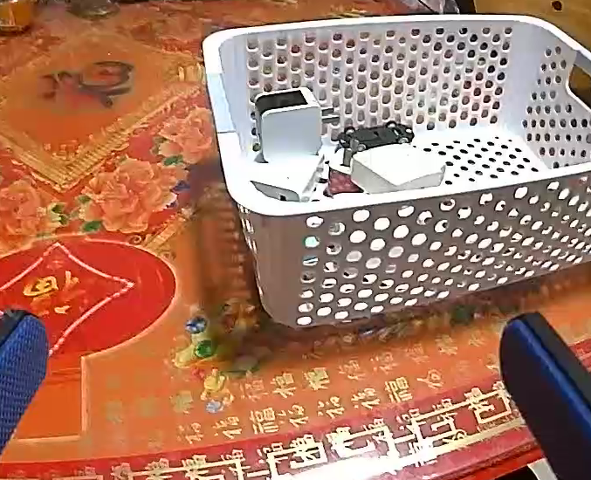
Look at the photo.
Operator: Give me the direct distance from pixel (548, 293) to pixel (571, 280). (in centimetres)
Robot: 2.6 cm.
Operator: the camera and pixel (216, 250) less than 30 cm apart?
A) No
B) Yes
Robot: A)
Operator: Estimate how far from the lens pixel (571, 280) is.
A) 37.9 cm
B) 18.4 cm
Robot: A)
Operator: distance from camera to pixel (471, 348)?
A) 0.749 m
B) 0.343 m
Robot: B)
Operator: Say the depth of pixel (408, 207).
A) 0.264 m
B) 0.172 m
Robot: A)
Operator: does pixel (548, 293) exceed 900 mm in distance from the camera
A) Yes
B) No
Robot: B)
